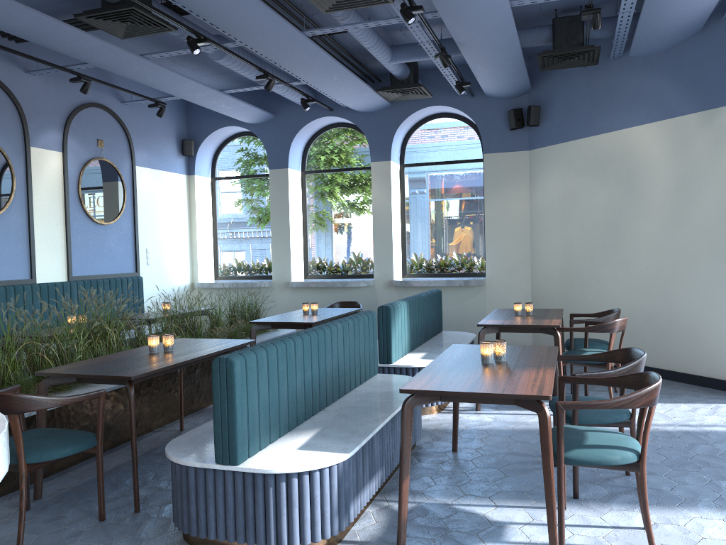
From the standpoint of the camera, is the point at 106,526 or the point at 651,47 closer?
the point at 106,526

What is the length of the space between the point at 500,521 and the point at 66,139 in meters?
6.66

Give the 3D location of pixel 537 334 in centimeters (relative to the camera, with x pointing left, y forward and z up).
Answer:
(-229, 828, -82)

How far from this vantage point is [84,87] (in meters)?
7.04

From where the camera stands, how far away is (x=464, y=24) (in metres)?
5.54

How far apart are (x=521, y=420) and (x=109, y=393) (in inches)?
127

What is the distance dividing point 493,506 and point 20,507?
7.95ft

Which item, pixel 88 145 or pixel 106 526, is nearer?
pixel 106 526

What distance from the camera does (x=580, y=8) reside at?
260 inches

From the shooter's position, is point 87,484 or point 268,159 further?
point 268,159

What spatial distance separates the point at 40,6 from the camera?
617 centimetres

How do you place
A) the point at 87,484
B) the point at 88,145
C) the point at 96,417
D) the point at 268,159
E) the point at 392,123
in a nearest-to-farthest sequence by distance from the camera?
the point at 87,484
the point at 96,417
the point at 88,145
the point at 392,123
the point at 268,159

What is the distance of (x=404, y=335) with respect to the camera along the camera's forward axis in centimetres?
572

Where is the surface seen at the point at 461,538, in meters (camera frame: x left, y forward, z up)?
(-0.48, 3.07, -1.30)

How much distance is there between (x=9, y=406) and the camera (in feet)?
9.89

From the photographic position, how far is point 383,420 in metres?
3.58

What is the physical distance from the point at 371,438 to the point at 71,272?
549cm

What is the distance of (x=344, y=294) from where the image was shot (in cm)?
918

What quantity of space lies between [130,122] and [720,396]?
306 inches

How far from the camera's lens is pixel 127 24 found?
550 cm

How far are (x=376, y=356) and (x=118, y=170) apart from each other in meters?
5.21

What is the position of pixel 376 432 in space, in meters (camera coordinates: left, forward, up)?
(-0.08, 3.53, -0.90)

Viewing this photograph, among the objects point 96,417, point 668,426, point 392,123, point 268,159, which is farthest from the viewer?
point 268,159
